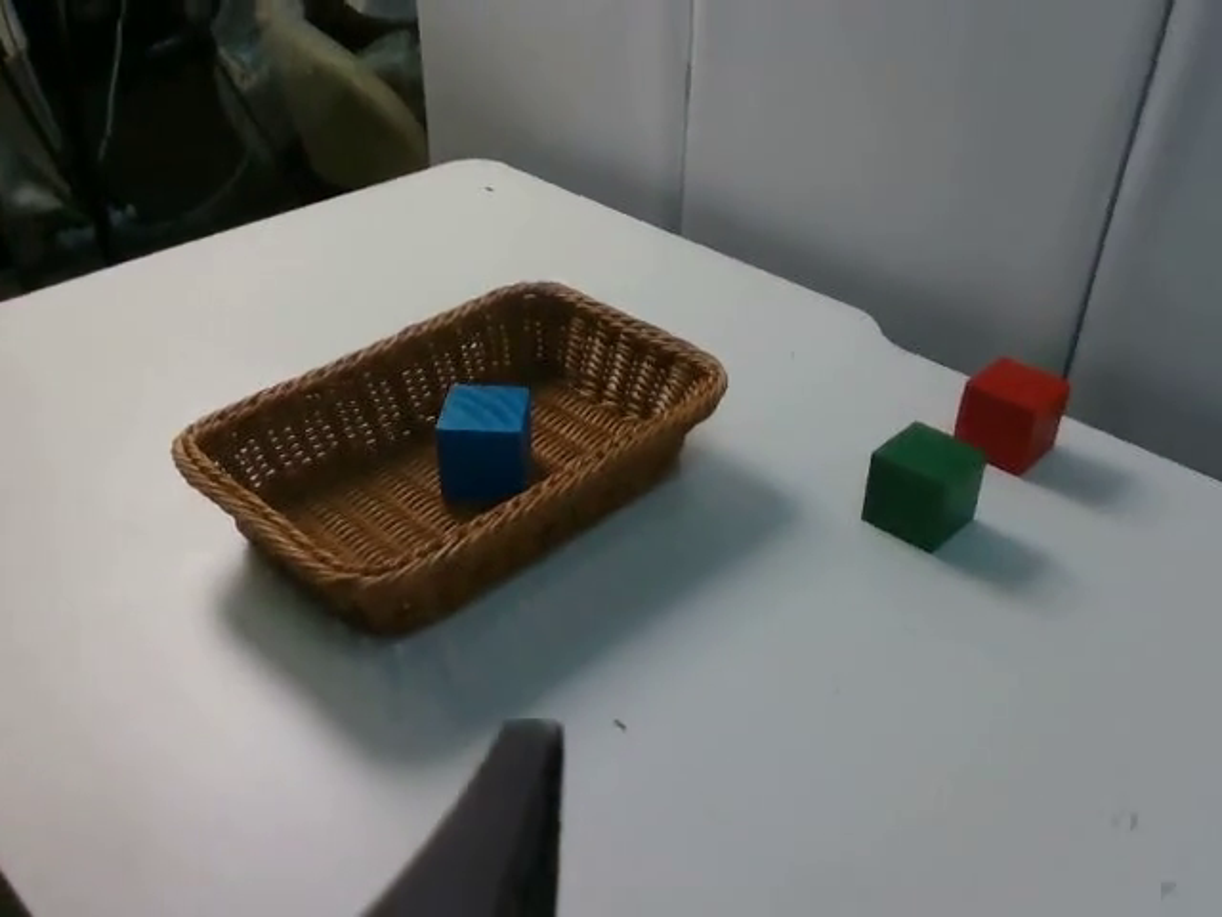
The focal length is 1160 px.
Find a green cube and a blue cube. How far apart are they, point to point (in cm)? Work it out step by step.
Green cube: at (927, 486), depth ≈ 66.6 cm
Blue cube: at (485, 442), depth ≈ 67.3 cm
Offset across the image ≈ 25.4 cm
Depth offset = 67.3 - 66.6 = 0.7 cm
Total distance = √(offset across the image² + depth offset²) = √(25.4² + 0.7²) = 25.4 cm
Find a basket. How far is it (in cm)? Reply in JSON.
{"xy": [380, 600], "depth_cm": 57.7}
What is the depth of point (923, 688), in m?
0.60
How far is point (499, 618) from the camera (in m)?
0.64
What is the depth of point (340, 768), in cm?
55.0
